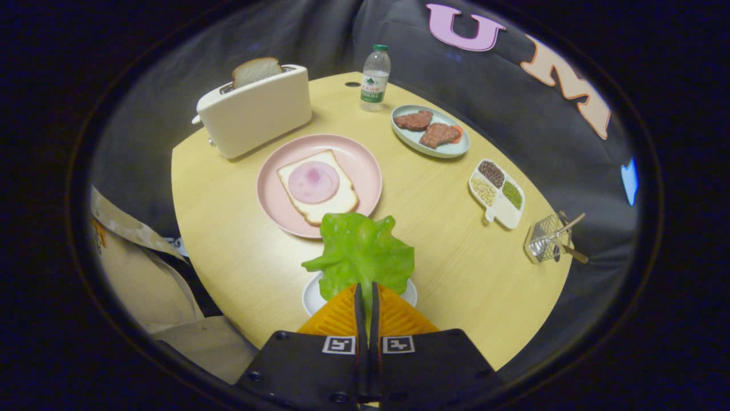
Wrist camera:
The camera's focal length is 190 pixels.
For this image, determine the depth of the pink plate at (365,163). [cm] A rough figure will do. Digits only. 32
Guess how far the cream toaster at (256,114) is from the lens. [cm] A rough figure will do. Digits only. 24
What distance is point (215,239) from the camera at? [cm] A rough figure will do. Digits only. 23
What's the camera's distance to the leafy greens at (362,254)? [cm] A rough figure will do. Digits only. 15
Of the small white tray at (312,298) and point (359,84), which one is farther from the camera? point (359,84)
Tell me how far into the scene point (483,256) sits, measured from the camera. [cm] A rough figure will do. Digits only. 30
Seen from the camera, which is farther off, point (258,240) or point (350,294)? point (258,240)
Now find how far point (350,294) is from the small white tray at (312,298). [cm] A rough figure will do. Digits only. 14
